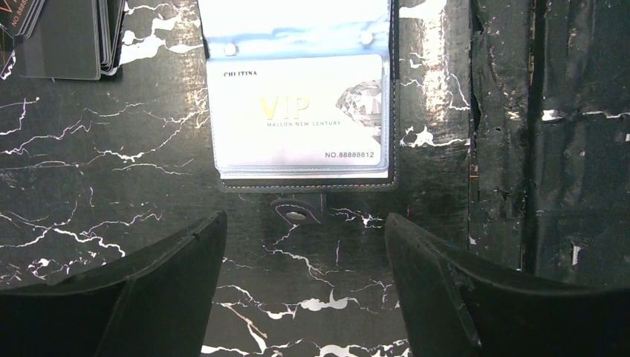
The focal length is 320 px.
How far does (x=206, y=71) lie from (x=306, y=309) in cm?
15.5

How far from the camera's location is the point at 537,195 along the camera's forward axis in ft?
0.56

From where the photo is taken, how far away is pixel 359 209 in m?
0.18

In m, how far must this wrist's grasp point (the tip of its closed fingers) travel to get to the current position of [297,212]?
0.04

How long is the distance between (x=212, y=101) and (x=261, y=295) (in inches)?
4.77

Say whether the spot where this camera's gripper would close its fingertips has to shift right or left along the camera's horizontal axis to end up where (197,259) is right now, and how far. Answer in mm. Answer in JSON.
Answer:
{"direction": "left", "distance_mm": 36}

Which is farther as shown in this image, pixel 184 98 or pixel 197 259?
pixel 184 98

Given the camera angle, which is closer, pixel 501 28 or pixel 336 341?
pixel 501 28

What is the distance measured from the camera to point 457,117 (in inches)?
6.49

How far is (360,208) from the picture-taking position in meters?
0.18

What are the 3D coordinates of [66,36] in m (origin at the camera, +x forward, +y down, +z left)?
(0.179, -0.082, 0.137)

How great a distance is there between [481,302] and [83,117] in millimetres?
231

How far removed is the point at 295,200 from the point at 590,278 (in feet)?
0.55

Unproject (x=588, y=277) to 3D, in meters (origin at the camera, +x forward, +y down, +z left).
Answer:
(0.173, 0.052, -0.152)

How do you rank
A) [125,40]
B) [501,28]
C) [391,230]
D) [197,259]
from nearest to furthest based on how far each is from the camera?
[197,259], [391,230], [501,28], [125,40]

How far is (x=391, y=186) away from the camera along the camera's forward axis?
17.7cm

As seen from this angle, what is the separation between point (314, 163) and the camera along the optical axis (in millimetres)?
170

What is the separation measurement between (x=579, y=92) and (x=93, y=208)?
0.29 metres

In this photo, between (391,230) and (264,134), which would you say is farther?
(264,134)

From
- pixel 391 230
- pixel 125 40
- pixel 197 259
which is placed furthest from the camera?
pixel 125 40

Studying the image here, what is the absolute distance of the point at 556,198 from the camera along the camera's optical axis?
16.8 centimetres

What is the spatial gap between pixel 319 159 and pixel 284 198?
0.04 m

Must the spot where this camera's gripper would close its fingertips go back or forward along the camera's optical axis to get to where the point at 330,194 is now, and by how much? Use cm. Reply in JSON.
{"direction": "forward", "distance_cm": 3.4}

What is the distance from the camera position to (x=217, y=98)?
17.2 cm

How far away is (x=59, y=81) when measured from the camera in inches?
7.79

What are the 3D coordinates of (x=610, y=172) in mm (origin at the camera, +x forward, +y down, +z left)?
(161, -4, -153)

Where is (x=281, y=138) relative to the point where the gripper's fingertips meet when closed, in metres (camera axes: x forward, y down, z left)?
(0.021, -0.040, 0.012)
